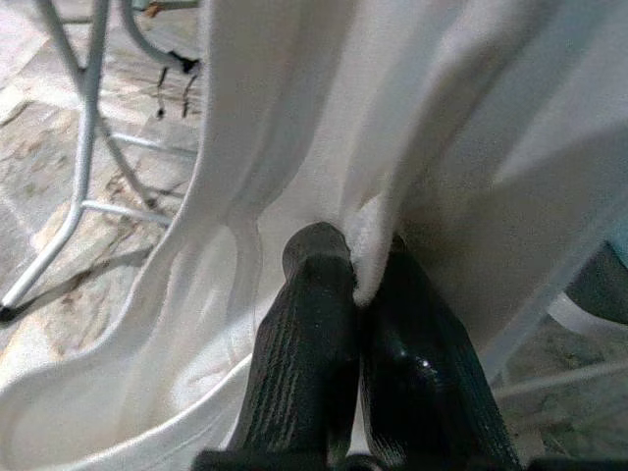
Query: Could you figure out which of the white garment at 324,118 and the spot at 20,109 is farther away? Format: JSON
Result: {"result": "spot at 20,109"}
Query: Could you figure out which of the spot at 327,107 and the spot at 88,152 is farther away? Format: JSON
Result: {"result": "spot at 88,152"}
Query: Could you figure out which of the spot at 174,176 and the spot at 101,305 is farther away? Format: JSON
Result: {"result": "spot at 174,176"}
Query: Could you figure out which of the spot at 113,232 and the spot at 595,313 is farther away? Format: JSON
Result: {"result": "spot at 113,232"}
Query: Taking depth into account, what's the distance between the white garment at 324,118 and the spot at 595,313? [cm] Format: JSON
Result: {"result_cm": 70.0}
